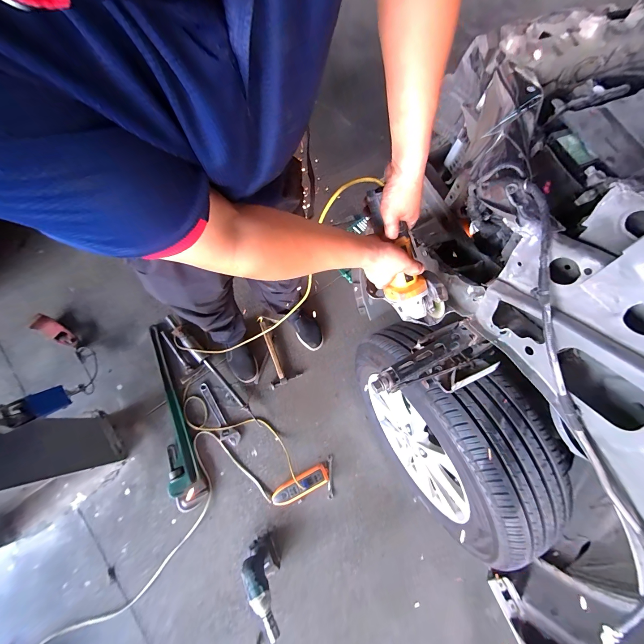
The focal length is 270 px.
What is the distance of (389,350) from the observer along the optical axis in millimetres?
758

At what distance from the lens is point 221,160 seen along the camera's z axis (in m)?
0.214

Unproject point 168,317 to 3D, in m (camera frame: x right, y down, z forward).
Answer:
(-0.693, -0.019, 1.235)

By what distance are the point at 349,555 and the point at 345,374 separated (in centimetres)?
67.2

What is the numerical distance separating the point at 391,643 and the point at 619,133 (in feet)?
5.324

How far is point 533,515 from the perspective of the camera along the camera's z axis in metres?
0.555

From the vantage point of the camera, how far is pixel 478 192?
479 mm

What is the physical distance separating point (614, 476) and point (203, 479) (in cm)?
118.7

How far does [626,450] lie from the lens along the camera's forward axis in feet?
1.188

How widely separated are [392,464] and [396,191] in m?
1.077

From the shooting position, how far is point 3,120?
0.384ft

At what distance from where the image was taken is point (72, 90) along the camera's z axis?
125mm

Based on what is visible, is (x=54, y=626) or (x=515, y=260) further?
(x=54, y=626)

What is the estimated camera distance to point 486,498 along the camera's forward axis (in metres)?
0.559

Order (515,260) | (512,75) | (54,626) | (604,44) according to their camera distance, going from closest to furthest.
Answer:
(515,260) → (512,75) → (604,44) → (54,626)

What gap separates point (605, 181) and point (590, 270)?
0.869 feet

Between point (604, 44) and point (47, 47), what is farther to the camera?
point (604, 44)

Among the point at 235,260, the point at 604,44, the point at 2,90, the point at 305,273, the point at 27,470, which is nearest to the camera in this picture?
the point at 2,90

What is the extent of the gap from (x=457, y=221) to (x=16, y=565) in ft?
6.318

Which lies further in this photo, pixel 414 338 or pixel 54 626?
pixel 54 626

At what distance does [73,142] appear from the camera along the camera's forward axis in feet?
0.458

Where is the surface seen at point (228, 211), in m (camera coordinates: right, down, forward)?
(-0.101, -0.120, 0.297)

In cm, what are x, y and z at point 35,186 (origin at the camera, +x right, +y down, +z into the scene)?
(-15.4, -7.2, 14.7)
